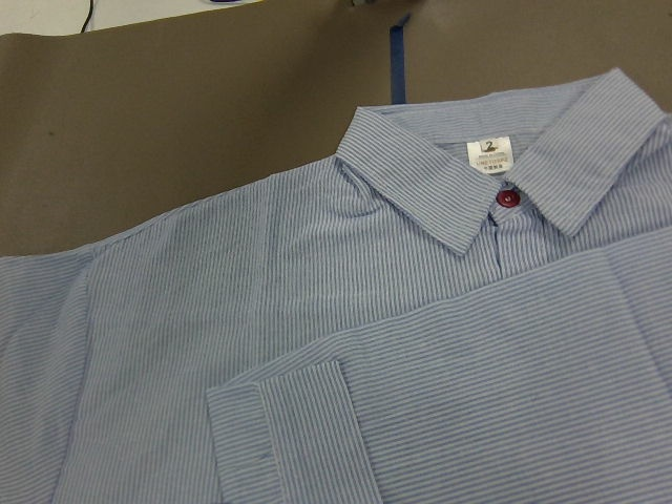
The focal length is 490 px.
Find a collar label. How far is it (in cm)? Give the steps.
Location: (490, 154)
Edges: (470, 159), (511, 152)
Size in the image = √((511 − 470)² + (159 − 152)²) = 42 px
Physical size ≈ 2.5 cm
Distance from the camera = focal length × physical size / size in the image = 490 × 2.5 / 42 = 29.2 cm
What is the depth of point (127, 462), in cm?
25.8
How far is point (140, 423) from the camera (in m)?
0.267
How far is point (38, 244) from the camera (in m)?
0.341
